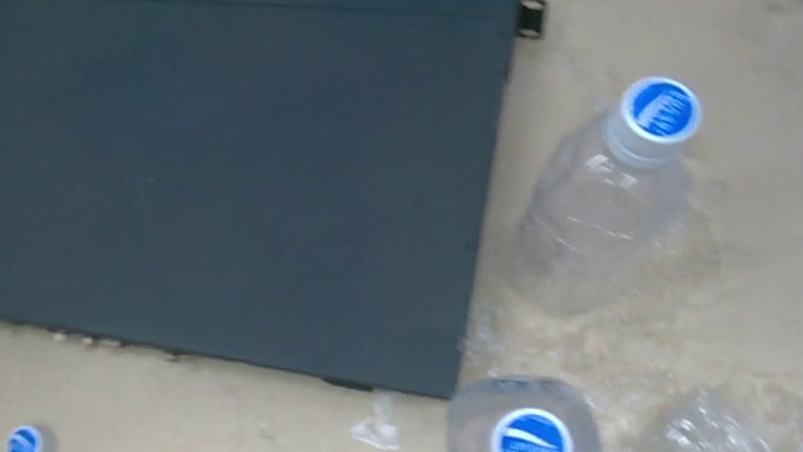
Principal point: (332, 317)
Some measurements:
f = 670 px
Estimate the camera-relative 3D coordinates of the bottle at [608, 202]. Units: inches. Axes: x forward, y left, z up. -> (12.0, -5.0, 2.1)
